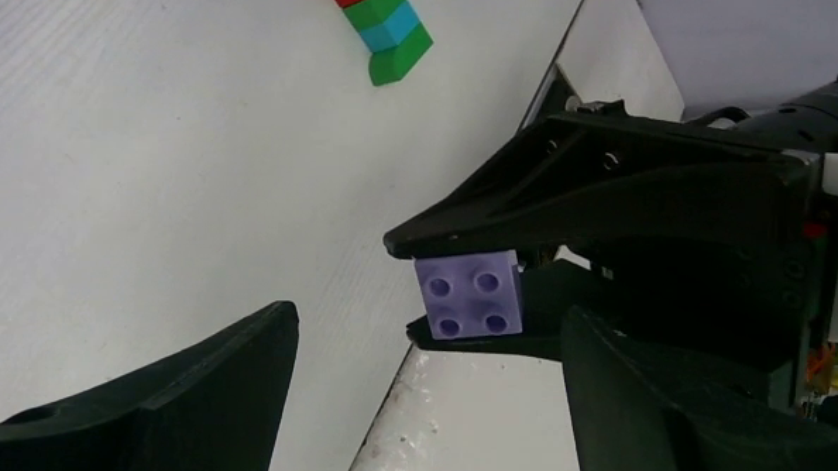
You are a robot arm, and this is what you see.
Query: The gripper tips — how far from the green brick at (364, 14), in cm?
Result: 30.7
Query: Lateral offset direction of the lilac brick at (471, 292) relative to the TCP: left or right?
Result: right
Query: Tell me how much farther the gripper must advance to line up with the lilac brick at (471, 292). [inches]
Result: 0.9
